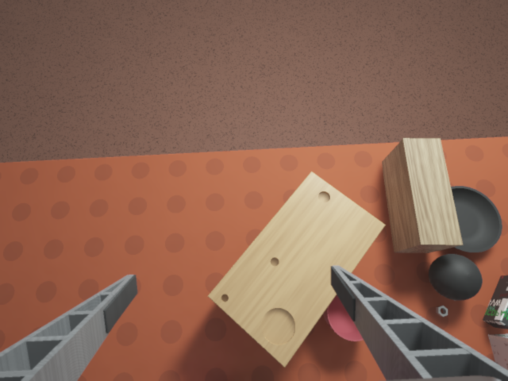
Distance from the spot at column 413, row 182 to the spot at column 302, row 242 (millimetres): 137
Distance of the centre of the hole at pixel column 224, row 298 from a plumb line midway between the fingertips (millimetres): 19
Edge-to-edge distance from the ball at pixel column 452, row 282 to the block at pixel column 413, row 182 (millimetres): 5
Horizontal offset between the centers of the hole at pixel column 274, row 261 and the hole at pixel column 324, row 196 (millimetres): 77
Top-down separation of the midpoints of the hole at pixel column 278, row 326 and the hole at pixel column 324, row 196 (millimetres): 122
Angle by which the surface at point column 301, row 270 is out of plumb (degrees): 90
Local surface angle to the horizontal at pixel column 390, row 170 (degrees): 90
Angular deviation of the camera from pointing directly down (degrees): 19
